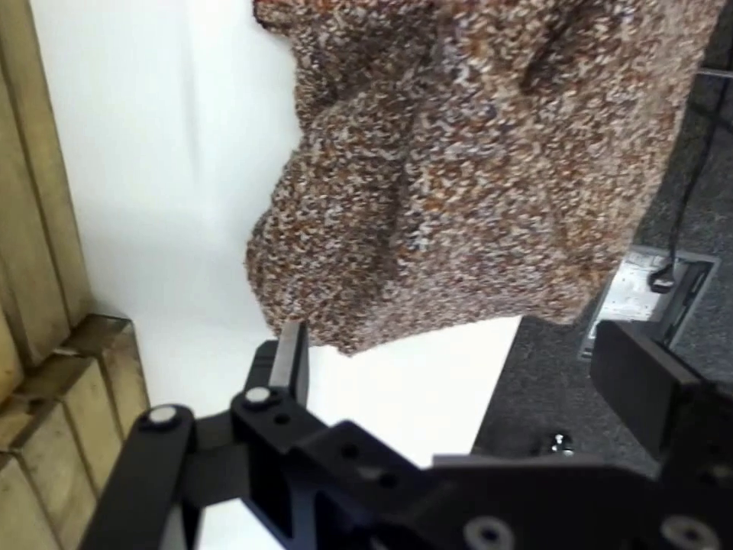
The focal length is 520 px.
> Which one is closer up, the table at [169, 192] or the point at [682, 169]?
The table at [169, 192].
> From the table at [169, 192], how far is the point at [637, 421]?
36.8 centimetres.
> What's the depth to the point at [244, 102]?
36.4 centimetres.
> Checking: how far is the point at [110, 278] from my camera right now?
46.4 centimetres.
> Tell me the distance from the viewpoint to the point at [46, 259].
40.3 centimetres.
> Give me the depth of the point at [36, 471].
38.0 centimetres.
